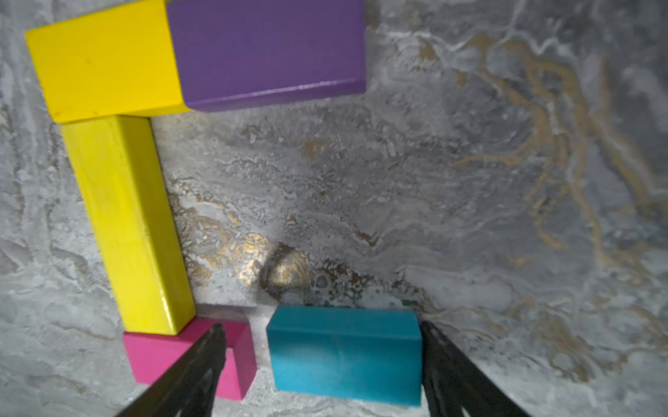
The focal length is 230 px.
[request] How far apart sideways are the gripper tips and the teal block at (342, 352), and in what direction?
[reply] right 0.6 cm
[request] On which side, left or right, of the fingers is the purple block at (261, 52)?
[reply] left
[request] In the approach direction, what's the distance between the fingertips and the purple block at (261, 52)?
[reply] ~1.9 cm
[request] How far are the fingers' ends from the long yellow block at (110, 145)?
[reply] ~11.0 cm
